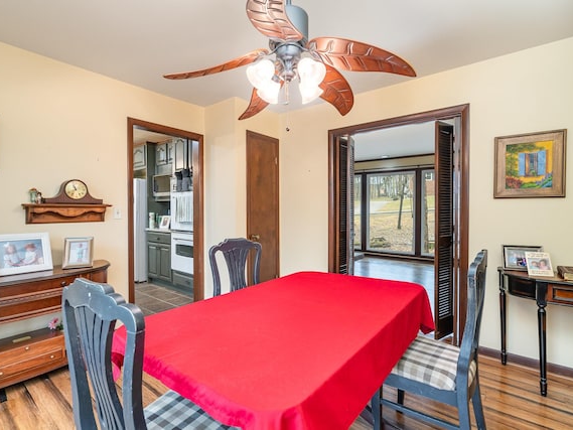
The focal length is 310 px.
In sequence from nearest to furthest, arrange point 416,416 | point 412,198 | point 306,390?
1. point 306,390
2. point 416,416
3. point 412,198

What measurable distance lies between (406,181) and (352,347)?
7.33m

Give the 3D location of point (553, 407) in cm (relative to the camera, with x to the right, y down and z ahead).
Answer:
(169, 122, 201)

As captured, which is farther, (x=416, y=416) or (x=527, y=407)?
(x=527, y=407)

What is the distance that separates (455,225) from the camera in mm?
2901

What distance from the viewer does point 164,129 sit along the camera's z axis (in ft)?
11.0

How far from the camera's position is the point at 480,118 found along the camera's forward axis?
8.92 ft

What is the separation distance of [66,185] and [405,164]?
22.7 ft

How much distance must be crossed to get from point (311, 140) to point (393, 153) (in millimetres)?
4065

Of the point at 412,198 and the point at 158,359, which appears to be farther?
the point at 412,198

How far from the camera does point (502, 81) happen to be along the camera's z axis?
2614 mm

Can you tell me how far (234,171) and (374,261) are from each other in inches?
209

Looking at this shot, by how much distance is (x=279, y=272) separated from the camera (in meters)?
4.08

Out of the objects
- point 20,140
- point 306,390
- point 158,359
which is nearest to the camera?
point 306,390

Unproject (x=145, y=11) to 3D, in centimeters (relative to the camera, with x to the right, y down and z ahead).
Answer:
(-89, -128, 193)

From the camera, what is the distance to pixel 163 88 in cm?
315

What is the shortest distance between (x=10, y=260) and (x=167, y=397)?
1.78 metres

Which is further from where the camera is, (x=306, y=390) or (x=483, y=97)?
(x=483, y=97)

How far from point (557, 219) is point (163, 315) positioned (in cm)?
285

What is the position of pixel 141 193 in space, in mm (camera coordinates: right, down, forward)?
(-2436, -354, 5140)

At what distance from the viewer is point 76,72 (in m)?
2.65

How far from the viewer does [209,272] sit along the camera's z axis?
11.9 feet

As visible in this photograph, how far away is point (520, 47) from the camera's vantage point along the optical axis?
2.47 meters
